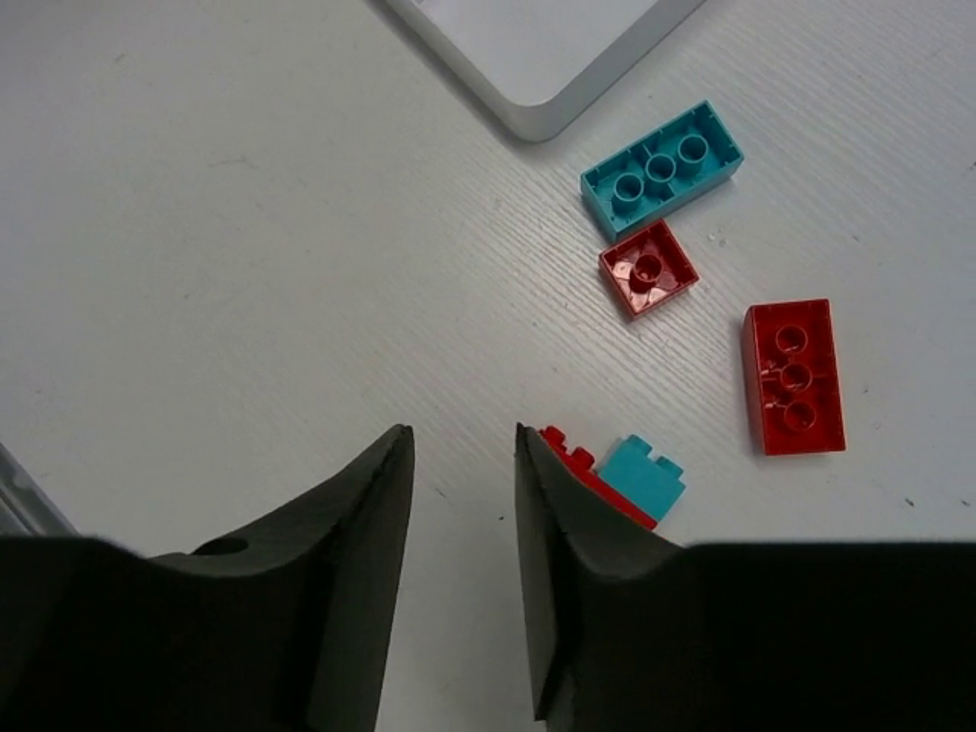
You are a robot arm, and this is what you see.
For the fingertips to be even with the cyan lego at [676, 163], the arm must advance sixteen centimetres.
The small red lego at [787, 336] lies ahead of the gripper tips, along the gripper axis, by nine centimetres.
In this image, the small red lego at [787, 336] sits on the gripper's right.
